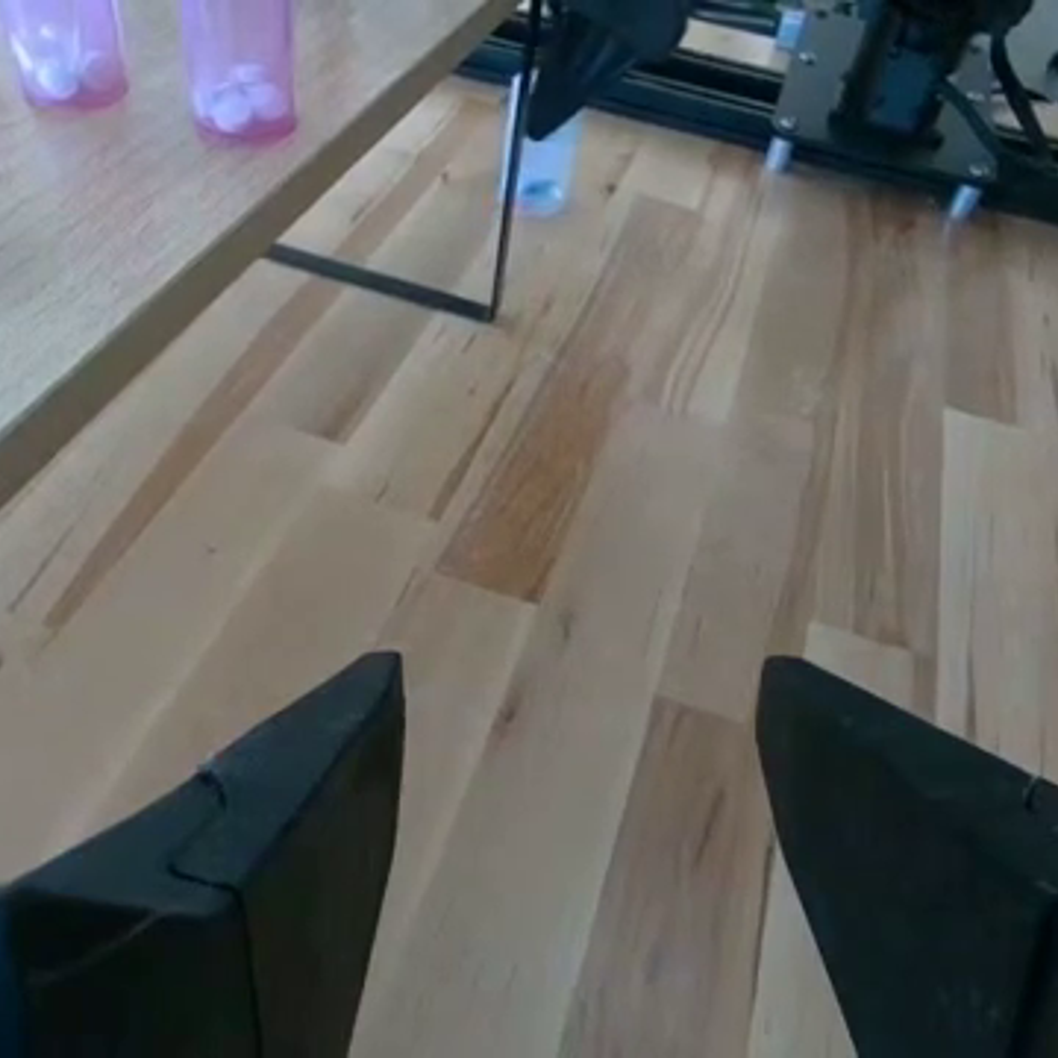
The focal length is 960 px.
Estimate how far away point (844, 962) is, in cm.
8.6
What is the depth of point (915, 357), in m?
0.43
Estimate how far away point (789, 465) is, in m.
0.37
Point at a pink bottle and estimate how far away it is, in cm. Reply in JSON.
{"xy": [248, 113], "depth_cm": 20.8}
